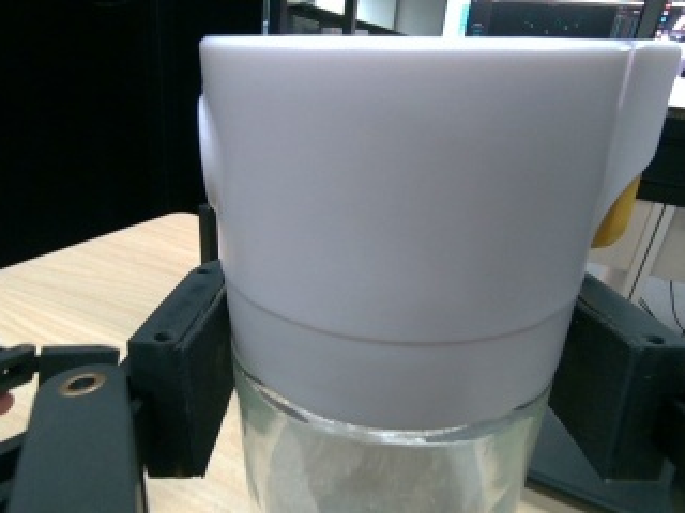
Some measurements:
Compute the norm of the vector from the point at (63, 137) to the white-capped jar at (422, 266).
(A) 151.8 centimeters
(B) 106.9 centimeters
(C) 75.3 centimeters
(A) 151.8 centimeters
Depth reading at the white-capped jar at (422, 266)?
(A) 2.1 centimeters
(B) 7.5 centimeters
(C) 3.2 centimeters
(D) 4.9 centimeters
(D) 4.9 centimeters
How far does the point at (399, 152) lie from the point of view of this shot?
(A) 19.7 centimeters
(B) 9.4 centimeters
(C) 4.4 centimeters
(C) 4.4 centimeters
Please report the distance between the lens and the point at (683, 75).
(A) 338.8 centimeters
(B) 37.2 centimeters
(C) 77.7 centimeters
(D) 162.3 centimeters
(D) 162.3 centimeters
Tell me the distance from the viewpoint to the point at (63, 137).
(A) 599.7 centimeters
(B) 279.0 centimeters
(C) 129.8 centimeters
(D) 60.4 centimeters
(C) 129.8 centimeters
